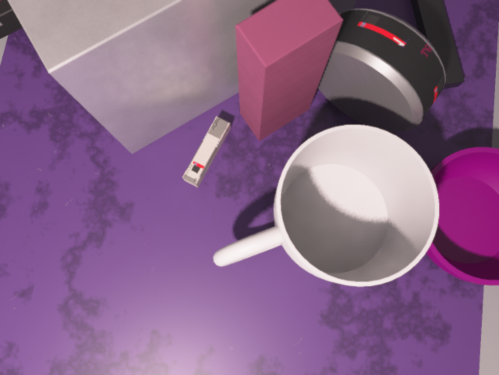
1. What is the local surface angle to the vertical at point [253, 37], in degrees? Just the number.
89
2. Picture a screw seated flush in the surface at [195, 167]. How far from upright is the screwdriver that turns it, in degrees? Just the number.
0
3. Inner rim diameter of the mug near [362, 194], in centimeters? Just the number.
8
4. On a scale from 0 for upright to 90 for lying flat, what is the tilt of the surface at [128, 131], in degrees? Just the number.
0
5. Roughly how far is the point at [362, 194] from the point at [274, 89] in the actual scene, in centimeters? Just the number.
11
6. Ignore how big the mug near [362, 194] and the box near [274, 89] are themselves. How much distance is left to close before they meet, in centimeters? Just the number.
3
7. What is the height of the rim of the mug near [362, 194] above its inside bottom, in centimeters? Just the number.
7
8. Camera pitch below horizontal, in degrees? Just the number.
80
